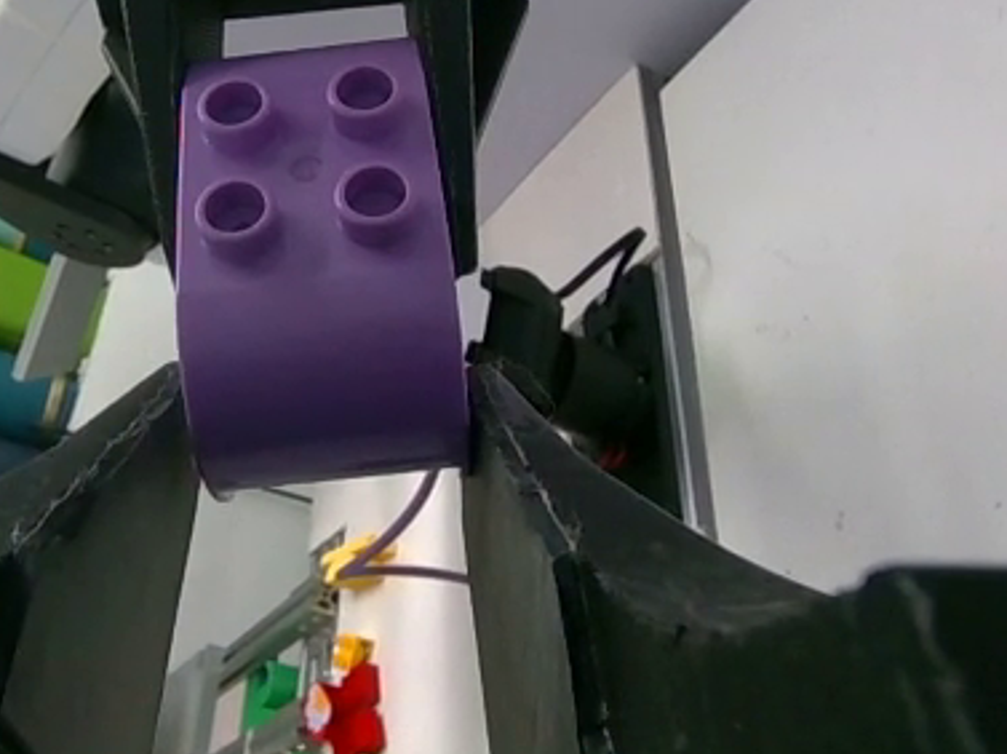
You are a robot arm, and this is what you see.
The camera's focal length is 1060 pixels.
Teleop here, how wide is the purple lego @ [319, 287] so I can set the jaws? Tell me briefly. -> The real-world width of the purple lego @ [319, 287] is close to 1.2 inches.
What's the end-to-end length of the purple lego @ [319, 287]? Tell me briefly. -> Along its longest axis, the purple lego @ [319, 287] measures 2.1 inches.
